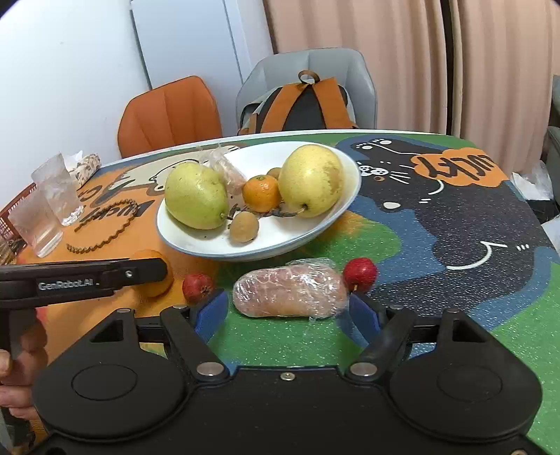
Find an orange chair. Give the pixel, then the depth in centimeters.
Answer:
(168, 111), 99.5 centimeters

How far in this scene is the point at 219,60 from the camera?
924mm

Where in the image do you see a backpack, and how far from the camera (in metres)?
[304, 101], 0.688 metres

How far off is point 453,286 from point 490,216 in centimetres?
11.4

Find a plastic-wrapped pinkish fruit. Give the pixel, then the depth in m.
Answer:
[291,292], 0.167 m

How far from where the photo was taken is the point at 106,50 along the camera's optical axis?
737 millimetres

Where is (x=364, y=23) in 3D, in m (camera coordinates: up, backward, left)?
(1.104, -1.019, -0.412)

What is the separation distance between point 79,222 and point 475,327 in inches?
21.05

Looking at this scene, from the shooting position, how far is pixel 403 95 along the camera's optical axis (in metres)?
1.24

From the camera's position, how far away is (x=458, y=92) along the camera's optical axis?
3.547ft

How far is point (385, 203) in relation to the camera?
0.26 m

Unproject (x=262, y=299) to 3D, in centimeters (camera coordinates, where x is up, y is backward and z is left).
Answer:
(-4.7, -17.4, 1.7)

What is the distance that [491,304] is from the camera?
14.5cm

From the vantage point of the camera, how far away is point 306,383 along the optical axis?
53 millimetres

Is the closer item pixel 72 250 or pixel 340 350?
pixel 340 350

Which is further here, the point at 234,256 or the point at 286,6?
the point at 286,6

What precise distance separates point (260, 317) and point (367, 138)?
347 millimetres

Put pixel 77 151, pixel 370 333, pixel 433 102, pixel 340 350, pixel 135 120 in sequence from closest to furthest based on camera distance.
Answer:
1. pixel 370 333
2. pixel 340 350
3. pixel 77 151
4. pixel 135 120
5. pixel 433 102

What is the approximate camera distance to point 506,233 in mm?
191

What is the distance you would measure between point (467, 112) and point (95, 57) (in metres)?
1.93
